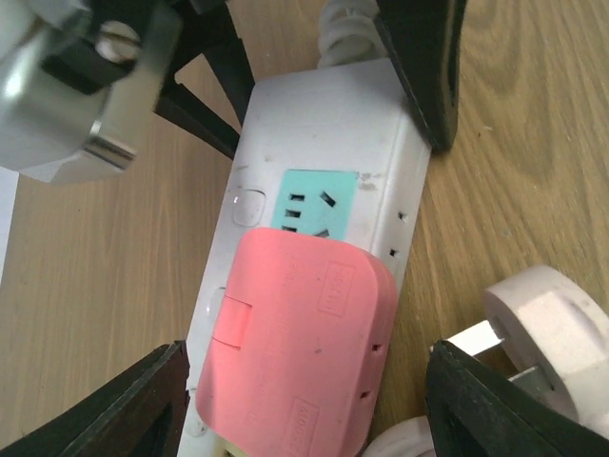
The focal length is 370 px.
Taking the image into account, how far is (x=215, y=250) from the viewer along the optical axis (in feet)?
0.529

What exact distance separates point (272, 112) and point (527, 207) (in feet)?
0.335

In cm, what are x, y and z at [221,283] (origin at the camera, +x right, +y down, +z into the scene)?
(-3.4, 2.1, 15.4)

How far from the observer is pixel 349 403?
0.301 ft

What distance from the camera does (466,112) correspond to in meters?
0.140

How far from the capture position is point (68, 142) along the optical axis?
0.212 feet

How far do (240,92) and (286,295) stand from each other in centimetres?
10.7

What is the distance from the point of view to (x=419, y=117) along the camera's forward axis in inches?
5.01

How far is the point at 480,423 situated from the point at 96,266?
29.1 centimetres

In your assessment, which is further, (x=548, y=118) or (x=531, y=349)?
(x=548, y=118)

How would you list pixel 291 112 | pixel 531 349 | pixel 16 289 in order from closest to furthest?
pixel 531 349 → pixel 291 112 → pixel 16 289

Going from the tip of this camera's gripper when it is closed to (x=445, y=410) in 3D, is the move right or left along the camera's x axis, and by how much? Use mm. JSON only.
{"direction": "right", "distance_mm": 30}

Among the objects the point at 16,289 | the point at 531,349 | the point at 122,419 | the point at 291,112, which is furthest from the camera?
the point at 16,289

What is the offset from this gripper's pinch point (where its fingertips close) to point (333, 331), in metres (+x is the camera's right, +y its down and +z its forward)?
(0.007, -0.008, 0.004)

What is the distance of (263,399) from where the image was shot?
0.106 m

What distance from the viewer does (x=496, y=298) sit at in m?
0.092

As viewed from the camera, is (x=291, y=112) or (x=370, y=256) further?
(x=291, y=112)

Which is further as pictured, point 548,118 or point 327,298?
point 548,118

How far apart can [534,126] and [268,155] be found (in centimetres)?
9.6

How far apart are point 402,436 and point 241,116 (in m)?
0.150

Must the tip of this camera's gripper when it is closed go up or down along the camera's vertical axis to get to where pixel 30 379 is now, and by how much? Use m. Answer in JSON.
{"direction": "down", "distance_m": 0.090}

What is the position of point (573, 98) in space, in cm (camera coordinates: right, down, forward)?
(8.7, -4.3, 11.9)

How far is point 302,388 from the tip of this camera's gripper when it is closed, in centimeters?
0.9

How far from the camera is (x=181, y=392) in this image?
0.088m

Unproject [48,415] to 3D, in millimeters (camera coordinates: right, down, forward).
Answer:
(-193, 139, 280)

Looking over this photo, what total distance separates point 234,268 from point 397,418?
3.05 inches

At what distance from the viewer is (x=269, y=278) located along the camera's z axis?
0.378ft
